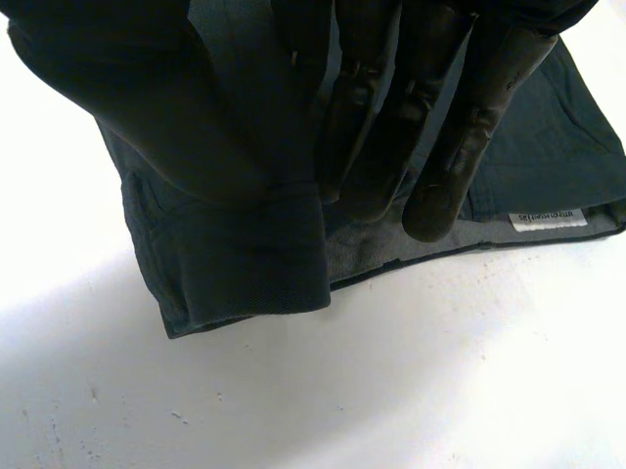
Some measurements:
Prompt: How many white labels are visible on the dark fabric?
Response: There is one white label visible on the dark fabric.

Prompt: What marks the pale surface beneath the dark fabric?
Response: The pale surface is marked with small dark specks and scuffs.

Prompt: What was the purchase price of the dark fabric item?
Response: The price of the dark fabric item cannot be determined from the photo.

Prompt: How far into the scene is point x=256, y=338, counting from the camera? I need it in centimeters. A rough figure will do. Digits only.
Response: 17

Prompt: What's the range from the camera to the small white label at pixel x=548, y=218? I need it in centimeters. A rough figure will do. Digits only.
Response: 25

